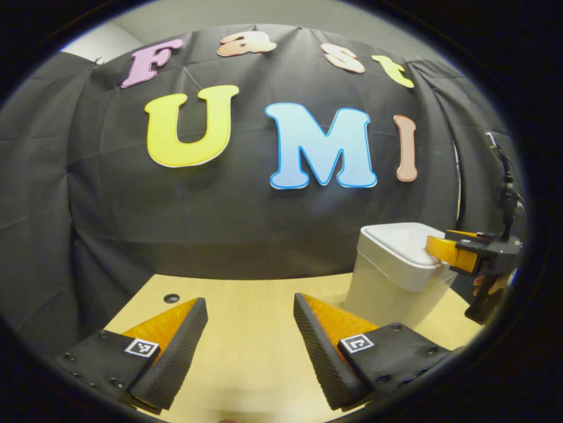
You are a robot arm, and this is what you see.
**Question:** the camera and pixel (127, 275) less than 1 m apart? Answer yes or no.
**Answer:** yes

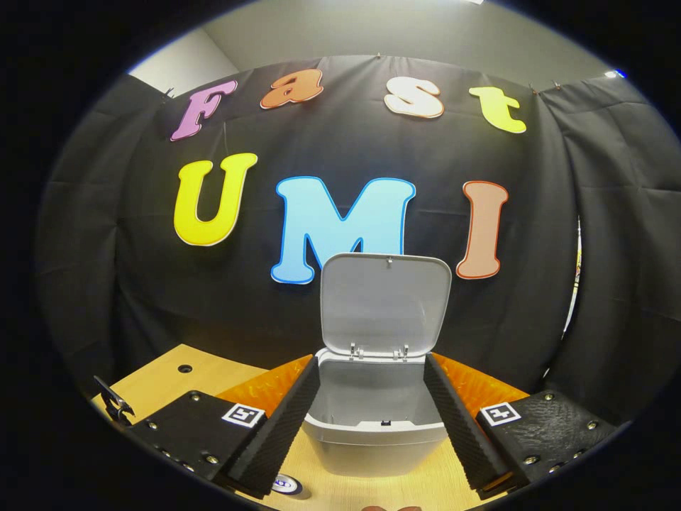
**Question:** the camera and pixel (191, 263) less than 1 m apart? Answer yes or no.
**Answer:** yes

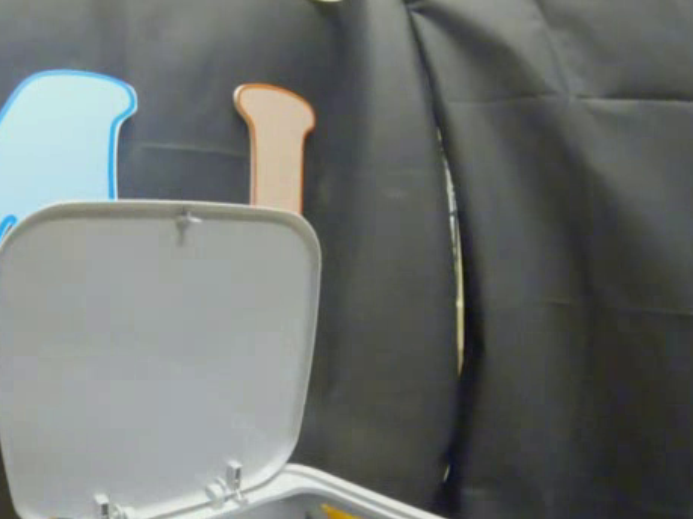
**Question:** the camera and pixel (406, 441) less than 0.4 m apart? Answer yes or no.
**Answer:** no

